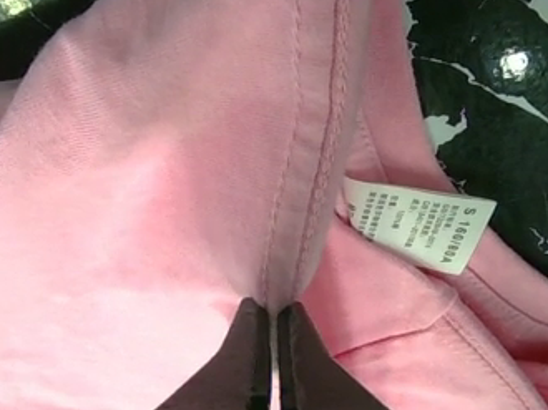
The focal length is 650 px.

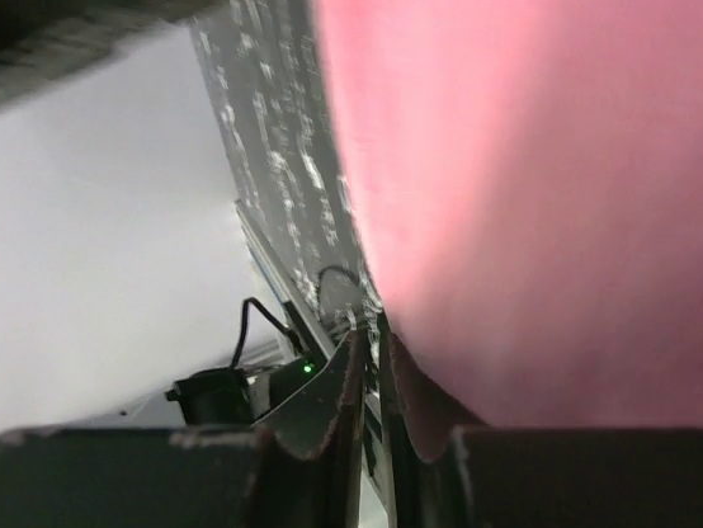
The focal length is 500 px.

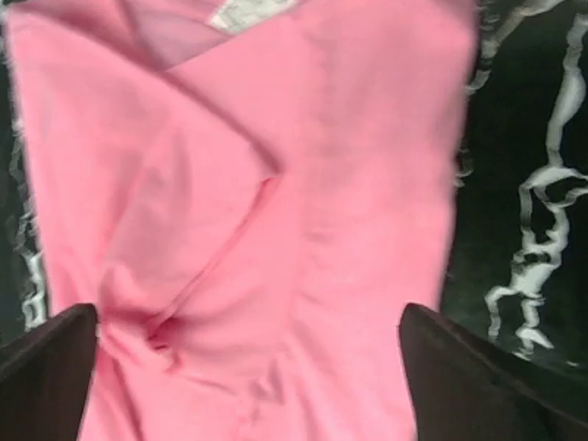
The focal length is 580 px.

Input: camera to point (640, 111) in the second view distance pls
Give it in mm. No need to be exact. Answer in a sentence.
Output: That's 92 mm.
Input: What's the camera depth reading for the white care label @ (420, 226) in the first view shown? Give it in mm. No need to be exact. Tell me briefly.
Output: 178 mm, roughly.
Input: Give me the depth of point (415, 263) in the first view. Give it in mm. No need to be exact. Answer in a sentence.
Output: That's 189 mm.
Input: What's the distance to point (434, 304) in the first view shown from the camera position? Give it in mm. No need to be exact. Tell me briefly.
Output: 194 mm from the camera.
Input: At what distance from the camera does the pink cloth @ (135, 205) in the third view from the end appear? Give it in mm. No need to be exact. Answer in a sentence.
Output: I'd estimate 169 mm.
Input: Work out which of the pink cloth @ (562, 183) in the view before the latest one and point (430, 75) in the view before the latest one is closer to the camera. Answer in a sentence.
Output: The nearer one is the pink cloth @ (562, 183) in the view before the latest one.
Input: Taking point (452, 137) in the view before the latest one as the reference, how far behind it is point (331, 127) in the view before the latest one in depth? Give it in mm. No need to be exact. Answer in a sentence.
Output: Point (331, 127) in the view before the latest one sits 87 mm further back.
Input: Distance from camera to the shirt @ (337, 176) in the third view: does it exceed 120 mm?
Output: Yep.
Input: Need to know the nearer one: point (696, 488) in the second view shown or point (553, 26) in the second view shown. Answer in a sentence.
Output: Point (696, 488) in the second view shown is nearer.
